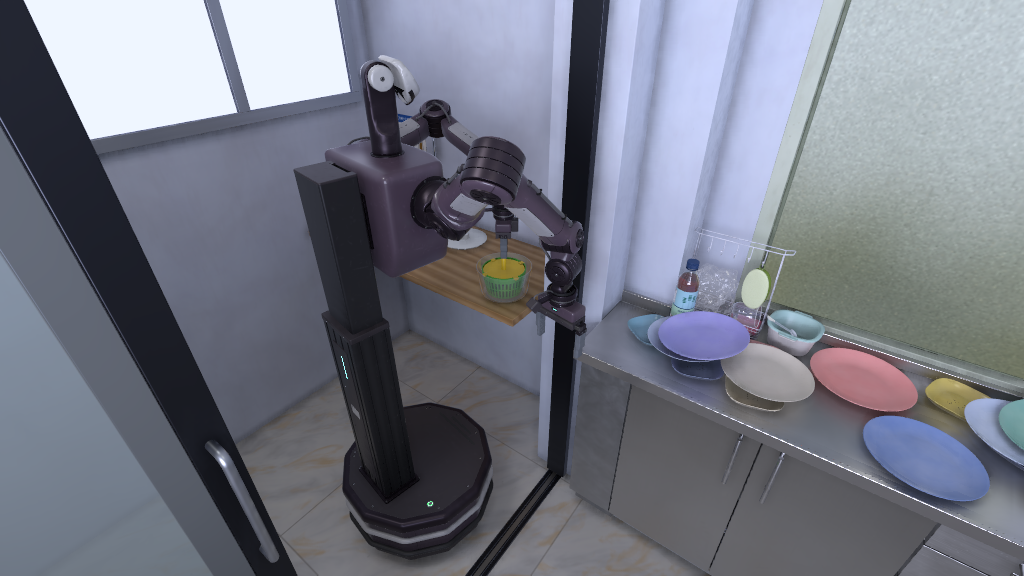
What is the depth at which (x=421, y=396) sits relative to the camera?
227.4 centimetres

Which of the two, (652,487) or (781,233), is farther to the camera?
(652,487)

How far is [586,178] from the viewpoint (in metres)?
1.231

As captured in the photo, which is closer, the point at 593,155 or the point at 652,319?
the point at 593,155

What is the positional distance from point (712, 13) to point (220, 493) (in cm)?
129.7

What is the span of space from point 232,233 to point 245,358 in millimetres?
536

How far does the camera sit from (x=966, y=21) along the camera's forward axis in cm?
95.4

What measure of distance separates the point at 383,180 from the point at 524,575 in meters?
1.359

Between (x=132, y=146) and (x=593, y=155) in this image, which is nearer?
(x=593, y=155)

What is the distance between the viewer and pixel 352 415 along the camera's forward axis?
1434 mm

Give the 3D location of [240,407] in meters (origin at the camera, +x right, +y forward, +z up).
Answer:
(-1.149, 2.000, -0.506)

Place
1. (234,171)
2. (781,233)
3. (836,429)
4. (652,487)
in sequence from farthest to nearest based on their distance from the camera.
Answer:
1. (234,171)
2. (652,487)
3. (781,233)
4. (836,429)

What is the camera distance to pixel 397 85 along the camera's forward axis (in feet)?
3.522

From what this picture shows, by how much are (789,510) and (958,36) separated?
44.26 inches

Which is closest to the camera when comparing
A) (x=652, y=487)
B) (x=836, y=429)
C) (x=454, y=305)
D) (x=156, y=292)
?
(x=156, y=292)

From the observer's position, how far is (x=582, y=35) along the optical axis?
107.6 centimetres

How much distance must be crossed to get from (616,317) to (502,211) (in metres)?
0.476

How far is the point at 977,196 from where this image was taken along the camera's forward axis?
1058 millimetres

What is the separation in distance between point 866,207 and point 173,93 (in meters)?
1.998

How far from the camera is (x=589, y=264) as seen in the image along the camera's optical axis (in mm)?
1381

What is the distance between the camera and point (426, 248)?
1151 millimetres

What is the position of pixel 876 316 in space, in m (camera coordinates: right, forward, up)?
(0.990, 1.283, -0.077)

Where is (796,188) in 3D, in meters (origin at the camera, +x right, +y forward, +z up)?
(0.762, 1.265, 0.266)
